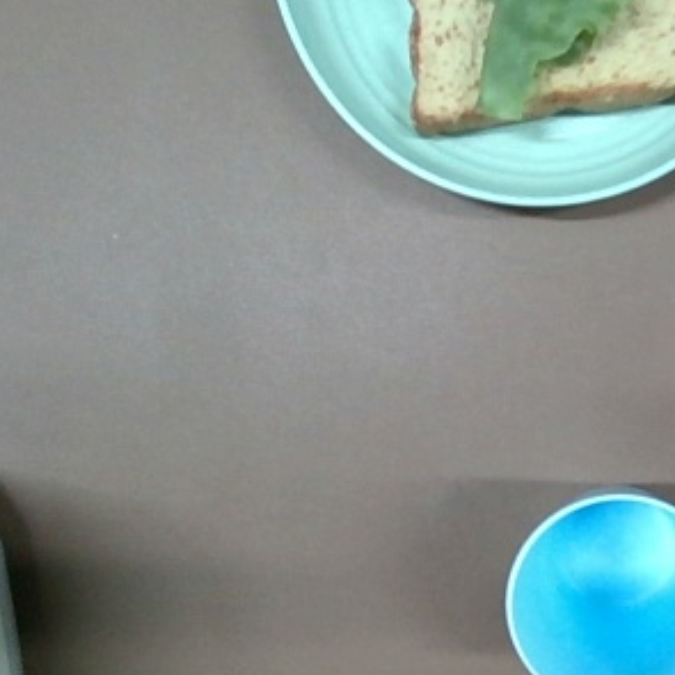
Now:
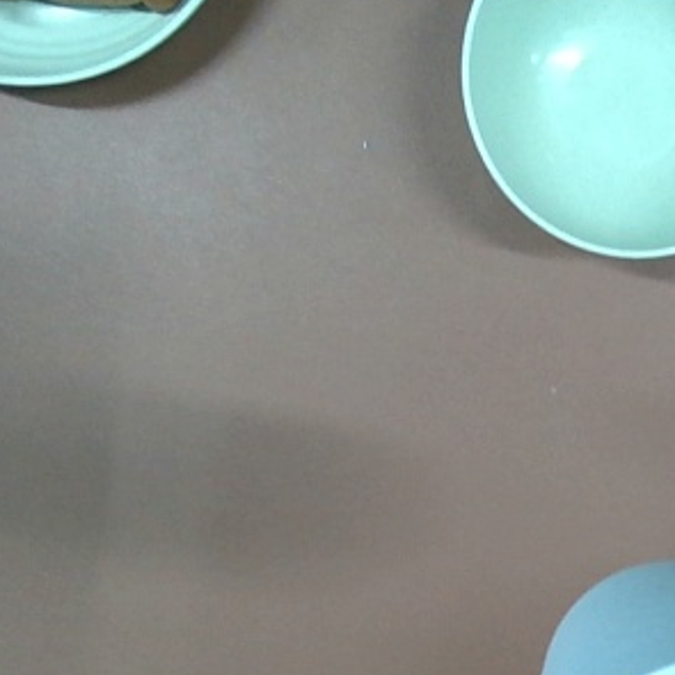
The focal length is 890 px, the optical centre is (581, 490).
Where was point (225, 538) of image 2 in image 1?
out of view
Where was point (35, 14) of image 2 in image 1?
[558, 130]
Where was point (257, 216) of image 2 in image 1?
out of view
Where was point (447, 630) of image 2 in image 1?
out of view
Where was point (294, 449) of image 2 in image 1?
out of view
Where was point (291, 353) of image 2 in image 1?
out of view
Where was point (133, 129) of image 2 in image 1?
[658, 230]
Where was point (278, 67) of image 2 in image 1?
out of view
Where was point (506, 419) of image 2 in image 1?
out of view
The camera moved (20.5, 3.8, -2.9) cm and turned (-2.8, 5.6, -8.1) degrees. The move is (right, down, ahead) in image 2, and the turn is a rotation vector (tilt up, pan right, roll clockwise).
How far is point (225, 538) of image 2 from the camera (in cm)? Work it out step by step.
Same point in image 1: out of view, so can't triangulate
Estimated depth ≈ 42.0 cm
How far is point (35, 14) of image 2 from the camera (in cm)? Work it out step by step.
Same point in image 1: (558, 130)
Lens distortion: too large to triangulate
Estimated depth ≈ 36.3 cm
